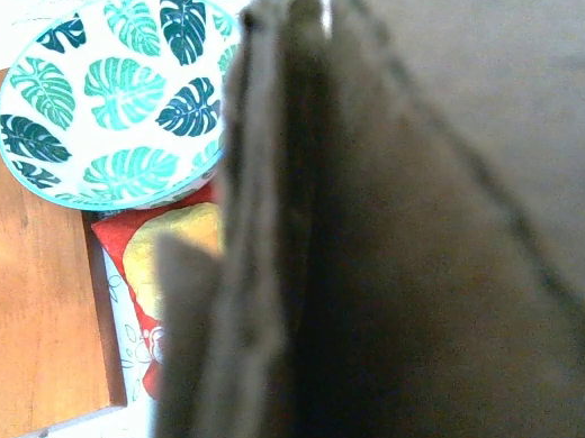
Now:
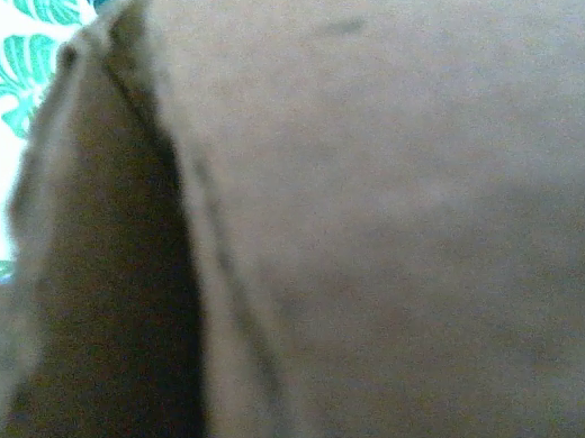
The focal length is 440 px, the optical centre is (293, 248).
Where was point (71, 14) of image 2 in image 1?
[154, 49]
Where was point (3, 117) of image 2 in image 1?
[92, 110]
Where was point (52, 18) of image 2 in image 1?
[141, 50]
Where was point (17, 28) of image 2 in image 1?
[117, 53]
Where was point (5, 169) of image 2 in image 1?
[86, 144]
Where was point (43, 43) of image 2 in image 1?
[131, 65]
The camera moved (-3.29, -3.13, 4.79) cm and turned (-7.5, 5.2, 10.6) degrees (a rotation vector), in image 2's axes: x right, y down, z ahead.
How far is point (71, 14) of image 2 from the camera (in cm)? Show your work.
Same point in image 1: (154, 49)
Lens distortion: small
Corrected for the turn = (154, 49) rotated by (7.5, -5.2, -10.6) degrees = (53, 3)
Parallax in x = 53 − 71 = -18 px
Pixels from centre = 53 − 293 = -240 px
Depth = (focal length × move right − pixels from centre × move ahead) ÷ parallax = (440 × (-3.29) − (-240) × 4.79) ÷ (-18) = (-1447.6 − (-1149.6)) ÷ (-18) = -298 ÷ (-18) = 16.6 cm
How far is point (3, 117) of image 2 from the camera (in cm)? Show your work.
Same point in image 1: (92, 110)
Lens distortion: small
Corrected for the turn = (92, 110) rotated by (7.5, -5.2, -10.6) degrees = (0, 83)
Parallax in y = 83 − 117 = -34 px
Pixels from centre = 83 − 248 = -165 px
Depth = (focal length × move down − pixels from centre × move ahead) ÷ parallax = (440 × (-3.13) − (-165) × 4.79) ÷ (-34) = (-1377.2 − (-790.35)) ÷ (-34) = -586.85 ÷ (-34) = 17.3 cm
